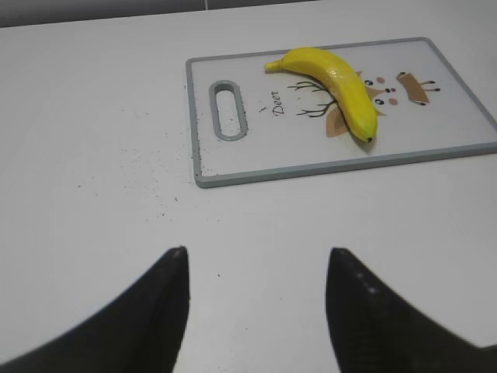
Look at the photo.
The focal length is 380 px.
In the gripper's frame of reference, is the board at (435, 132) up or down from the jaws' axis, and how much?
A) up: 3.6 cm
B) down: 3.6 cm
B
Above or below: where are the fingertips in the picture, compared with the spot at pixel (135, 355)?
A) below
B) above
B
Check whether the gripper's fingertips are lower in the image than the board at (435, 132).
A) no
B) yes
B
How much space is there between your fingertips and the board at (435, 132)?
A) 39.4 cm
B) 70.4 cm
A
